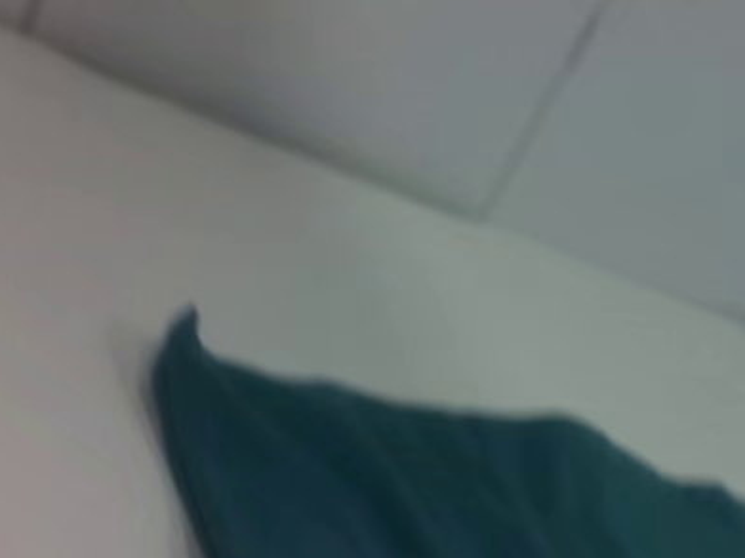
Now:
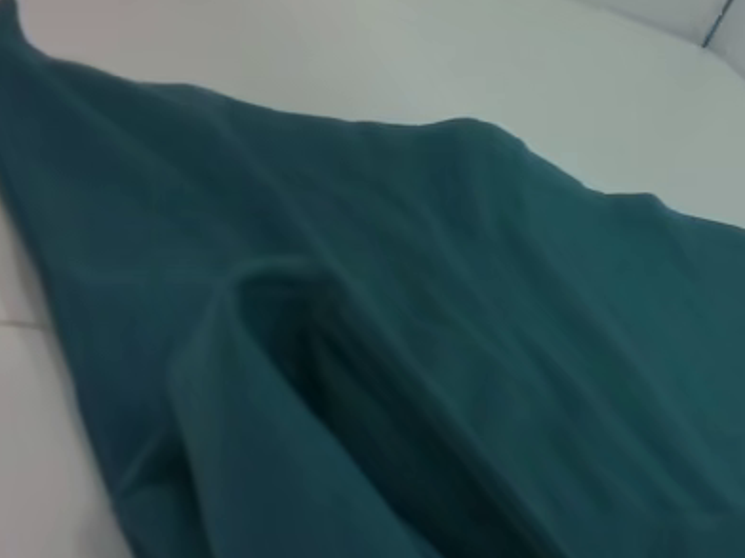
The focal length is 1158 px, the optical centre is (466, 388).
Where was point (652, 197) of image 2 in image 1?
[721, 489]
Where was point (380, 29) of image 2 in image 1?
[479, 320]
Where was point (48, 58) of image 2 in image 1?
[219, 362]
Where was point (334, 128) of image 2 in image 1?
[443, 420]
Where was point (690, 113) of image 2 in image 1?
out of view
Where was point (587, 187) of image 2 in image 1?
[662, 478]
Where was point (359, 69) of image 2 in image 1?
[462, 360]
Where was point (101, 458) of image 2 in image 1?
out of view
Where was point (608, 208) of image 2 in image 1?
[681, 499]
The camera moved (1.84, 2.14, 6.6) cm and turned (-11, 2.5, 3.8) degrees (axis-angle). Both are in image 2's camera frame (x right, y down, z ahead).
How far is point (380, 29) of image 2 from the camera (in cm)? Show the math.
Same point in image 1: (479, 320)
Lens distortion: small
Corrected for the turn = (479, 320) rotated by (11, -2.5, -3.8) degrees = (416, 93)
Disparity in y = 93 - 29 = 64 px
Pixels from centre = 93 - 388 = -295 px
Depth = (focal length * move down - pixels from centre * move ahead) / disparity = (1158 * 2.14 - (-295) * 6.6) / 64 = (2478.12 - (-1947)) / 64 = 4425.12 / 64 = 69.1 cm
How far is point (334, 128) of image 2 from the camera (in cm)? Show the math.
Same point in image 1: (443, 420)
Lens distortion: small
Corrected for the turn = (443, 420) rotated by (11, -2.5, -3.8) degrees = (386, 199)
Disparity in y = 199 - 128 = 71 px
Pixels from centre = 199 - 388 = -189 px
Depth = (focal length * move down - pixels from centre * move ahead) / disparity = (1158 * 2.14 - (-189) * 6.6) / 71 = (2478.12 - (-1247.4)) / 71 = 3725.52 / 71 = 52.5 cm
